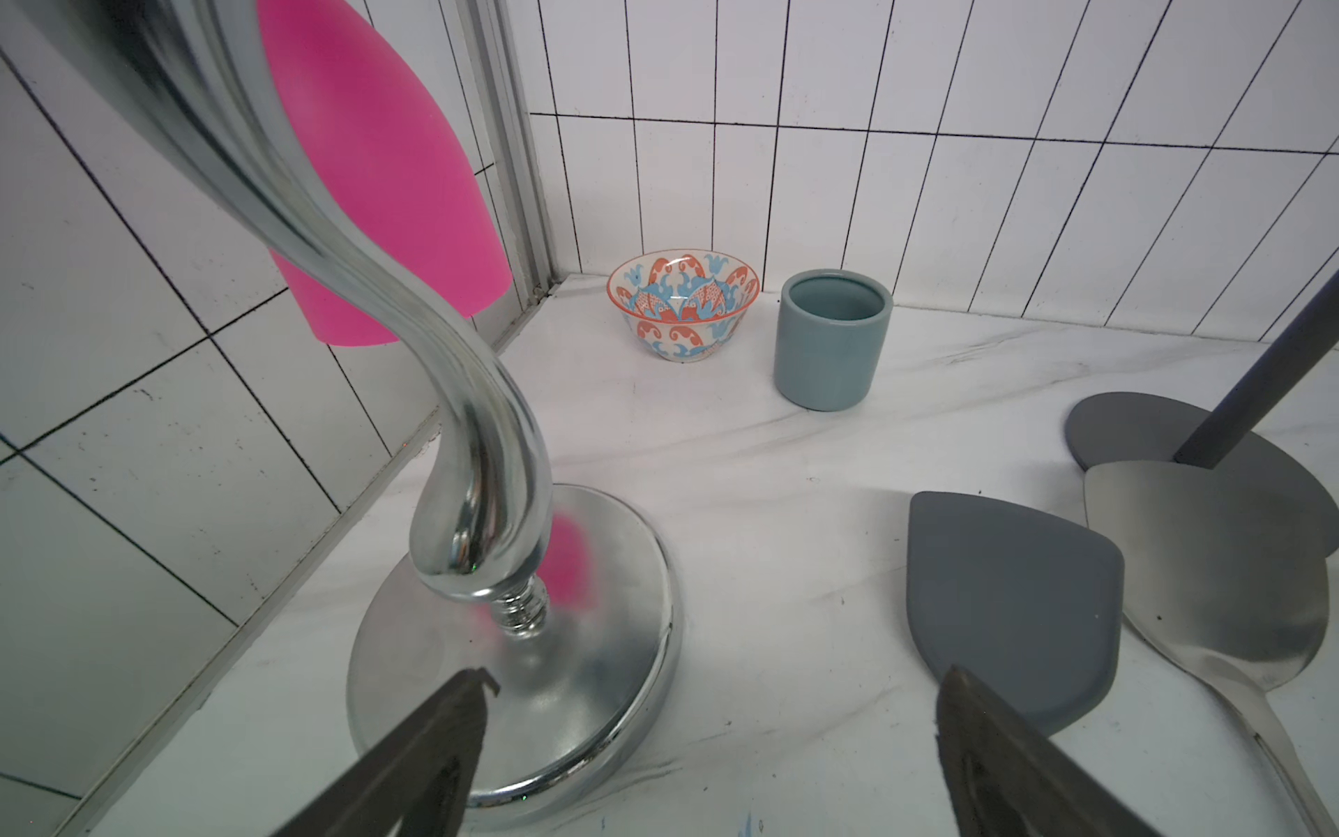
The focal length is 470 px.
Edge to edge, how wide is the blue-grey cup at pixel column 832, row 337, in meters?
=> 0.07 m.
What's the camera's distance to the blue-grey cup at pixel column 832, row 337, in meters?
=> 0.29 m.
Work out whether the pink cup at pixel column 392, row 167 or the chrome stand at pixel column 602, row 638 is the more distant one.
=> The chrome stand.
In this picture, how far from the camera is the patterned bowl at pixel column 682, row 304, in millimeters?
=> 411 mm.
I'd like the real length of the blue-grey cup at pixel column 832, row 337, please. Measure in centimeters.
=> 10 cm.
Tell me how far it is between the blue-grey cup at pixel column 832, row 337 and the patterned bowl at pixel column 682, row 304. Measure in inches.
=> 6 in.
